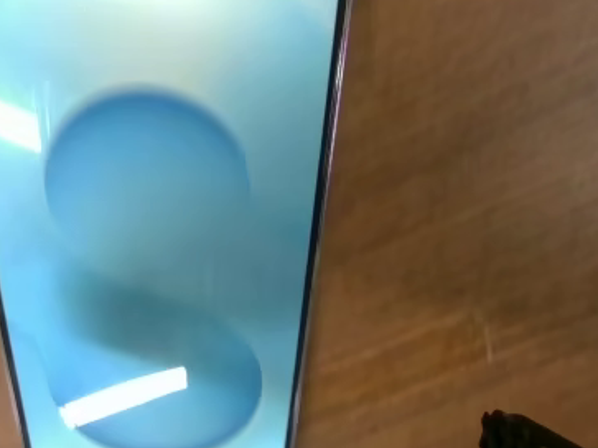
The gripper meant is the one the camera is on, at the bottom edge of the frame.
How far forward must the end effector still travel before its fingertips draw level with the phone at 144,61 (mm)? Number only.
27
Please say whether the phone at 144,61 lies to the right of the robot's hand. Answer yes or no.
no
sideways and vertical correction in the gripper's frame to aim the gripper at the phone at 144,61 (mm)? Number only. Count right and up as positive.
(-17, 60)
